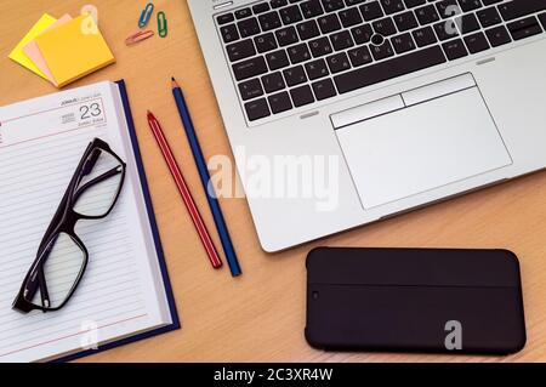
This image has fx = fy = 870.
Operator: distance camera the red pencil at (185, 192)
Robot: 71.8 centimeters
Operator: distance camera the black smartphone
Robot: 66.4 centimeters
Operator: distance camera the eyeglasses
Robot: 70.7 centimeters
